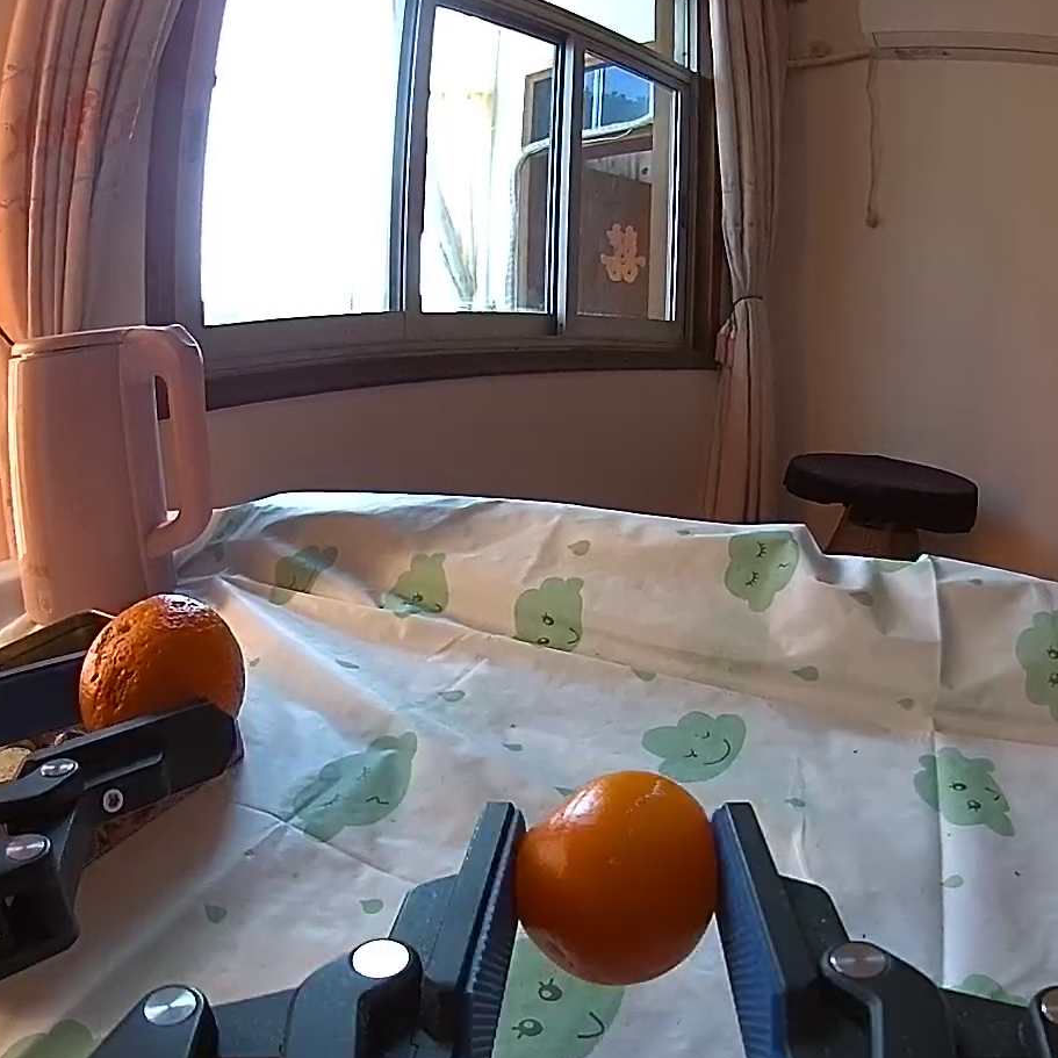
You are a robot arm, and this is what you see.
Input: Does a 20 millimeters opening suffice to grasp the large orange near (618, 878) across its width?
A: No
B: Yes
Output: A: No
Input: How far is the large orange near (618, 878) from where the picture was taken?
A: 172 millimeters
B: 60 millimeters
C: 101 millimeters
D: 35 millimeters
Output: C: 101 millimeters
